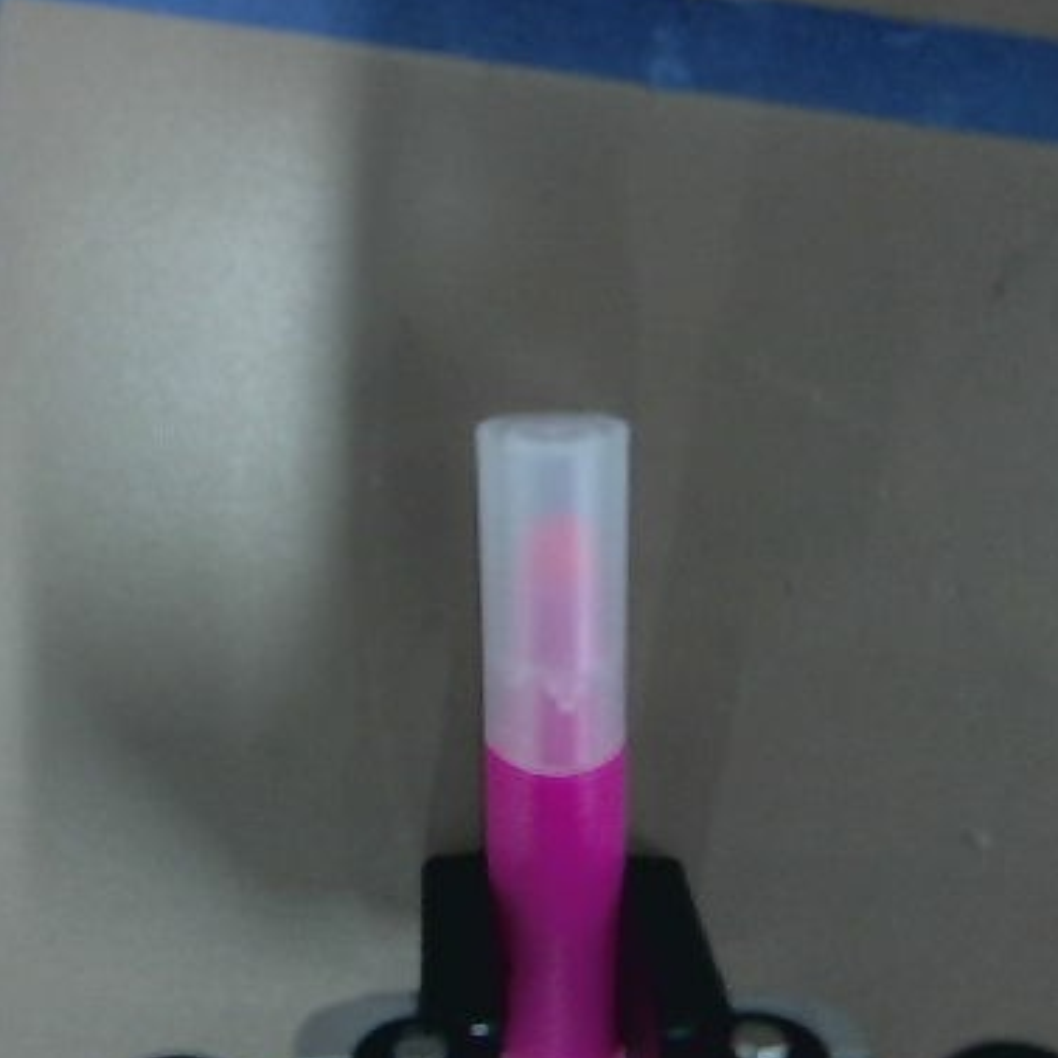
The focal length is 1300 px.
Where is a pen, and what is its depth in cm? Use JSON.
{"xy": [551, 467], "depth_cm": 13.6}
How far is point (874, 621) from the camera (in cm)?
14.8
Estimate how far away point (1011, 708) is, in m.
0.151
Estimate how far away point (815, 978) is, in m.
0.160
